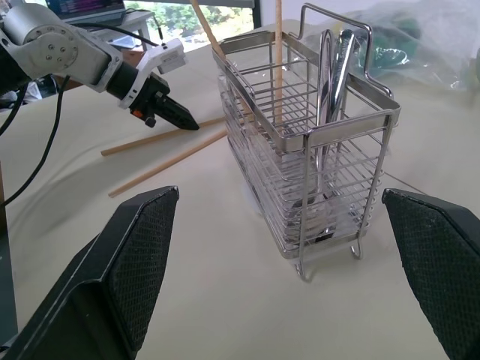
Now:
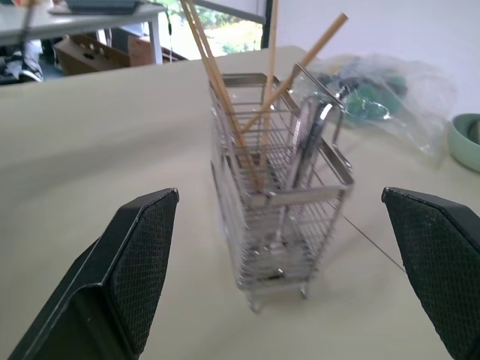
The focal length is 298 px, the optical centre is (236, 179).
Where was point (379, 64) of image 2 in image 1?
[385, 12]
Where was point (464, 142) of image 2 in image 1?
out of view
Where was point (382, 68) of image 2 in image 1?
[388, 15]
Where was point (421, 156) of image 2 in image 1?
[451, 95]
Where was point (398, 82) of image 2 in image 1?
[410, 26]
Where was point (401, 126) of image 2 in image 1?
[423, 67]
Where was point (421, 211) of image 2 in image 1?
on the gripper
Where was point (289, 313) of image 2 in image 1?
[345, 275]
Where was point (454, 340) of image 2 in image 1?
on the gripper
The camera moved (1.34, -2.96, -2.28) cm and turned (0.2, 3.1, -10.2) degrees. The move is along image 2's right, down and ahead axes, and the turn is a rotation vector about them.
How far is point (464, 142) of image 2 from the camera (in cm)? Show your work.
In image 1: out of view, so can't triangulate
Depth ≈ 44.2 cm
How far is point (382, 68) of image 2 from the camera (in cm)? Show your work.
In image 1: (388, 15)
Lens distortion: small
With the camera's turn undone = (388, 15) rotated by (-0.2, -3.1, 10.2) degrees = (393, 48)
Parallax in y = 48 − 68 = -20 px
Pixels from centre = 48 − 179 = -131 px
Depth = (focal length × move down − pixels from centre × move ahead) ÷ parallax = (298 × (-2.96) − (-131) × (-2.28)) ÷ (-20) = (-882.08 − 298.68) ÷ (-20) = -1180.76 ÷ (-20) = 59.0 cm
